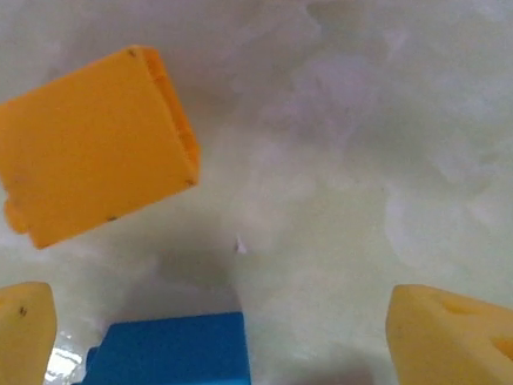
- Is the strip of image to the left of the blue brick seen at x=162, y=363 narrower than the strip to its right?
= yes
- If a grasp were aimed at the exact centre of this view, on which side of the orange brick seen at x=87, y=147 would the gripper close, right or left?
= right
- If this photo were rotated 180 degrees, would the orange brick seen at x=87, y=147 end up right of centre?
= yes
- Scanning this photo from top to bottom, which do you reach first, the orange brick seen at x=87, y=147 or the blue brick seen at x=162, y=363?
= the orange brick
